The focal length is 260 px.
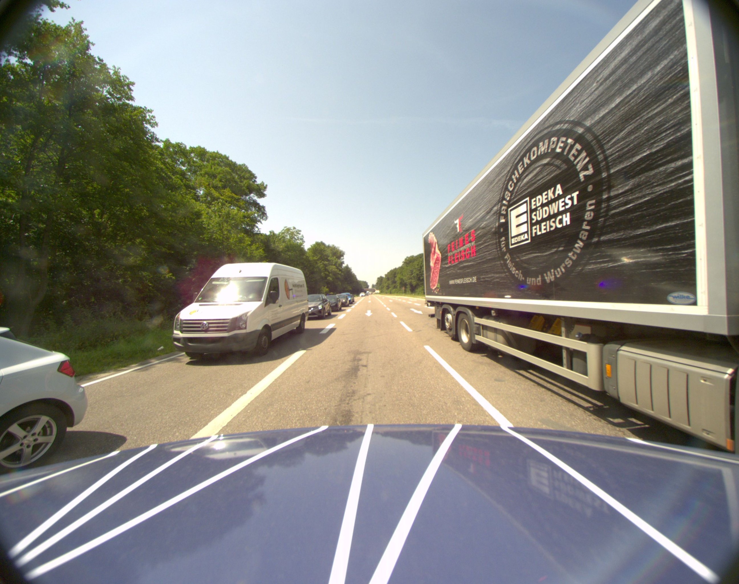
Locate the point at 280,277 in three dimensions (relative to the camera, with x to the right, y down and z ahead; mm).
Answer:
(-2900, -568, 8275)

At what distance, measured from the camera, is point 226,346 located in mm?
5723

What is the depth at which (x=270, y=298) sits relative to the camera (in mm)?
7739

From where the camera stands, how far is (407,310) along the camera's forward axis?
69.5ft

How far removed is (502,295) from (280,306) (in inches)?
241

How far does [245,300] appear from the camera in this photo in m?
7.97

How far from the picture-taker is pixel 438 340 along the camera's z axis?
336 inches

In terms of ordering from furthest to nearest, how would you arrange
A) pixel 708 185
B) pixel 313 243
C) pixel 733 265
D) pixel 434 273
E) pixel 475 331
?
pixel 313 243 > pixel 434 273 > pixel 475 331 > pixel 708 185 > pixel 733 265

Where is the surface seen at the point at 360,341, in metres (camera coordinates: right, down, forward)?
(-0.36, 1.57, 8.79)

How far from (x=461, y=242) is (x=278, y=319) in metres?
5.51

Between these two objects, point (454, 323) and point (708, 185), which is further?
point (454, 323)

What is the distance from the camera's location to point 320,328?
12.7 metres

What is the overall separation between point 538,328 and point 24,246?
2104cm

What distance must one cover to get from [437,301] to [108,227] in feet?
62.3

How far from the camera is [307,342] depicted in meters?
8.93

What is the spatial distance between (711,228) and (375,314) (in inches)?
680

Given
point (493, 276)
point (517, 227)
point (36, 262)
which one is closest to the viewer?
point (517, 227)

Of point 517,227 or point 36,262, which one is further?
point 36,262

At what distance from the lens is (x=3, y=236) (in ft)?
37.0

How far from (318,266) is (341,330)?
47181 millimetres

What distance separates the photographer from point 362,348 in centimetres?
770

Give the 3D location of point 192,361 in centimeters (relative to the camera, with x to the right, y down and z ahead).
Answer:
(-444, 164, 645)
